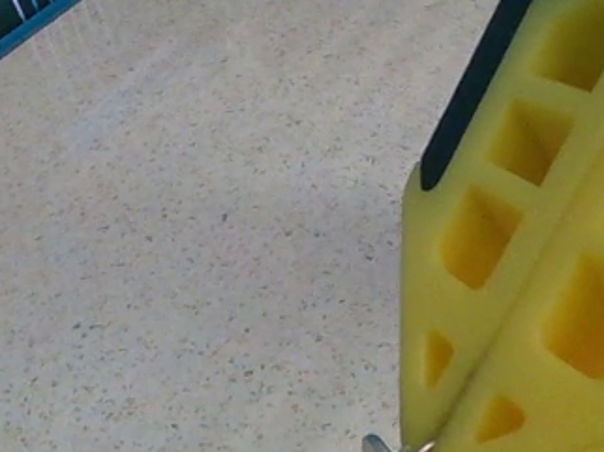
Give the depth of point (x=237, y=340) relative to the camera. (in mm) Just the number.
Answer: 384
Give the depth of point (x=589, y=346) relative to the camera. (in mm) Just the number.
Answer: 71
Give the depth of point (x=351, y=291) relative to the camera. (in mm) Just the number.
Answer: 397
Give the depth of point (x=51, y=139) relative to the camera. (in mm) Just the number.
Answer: 541
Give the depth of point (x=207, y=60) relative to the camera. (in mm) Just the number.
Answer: 592
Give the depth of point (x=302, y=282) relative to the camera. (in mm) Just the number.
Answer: 407
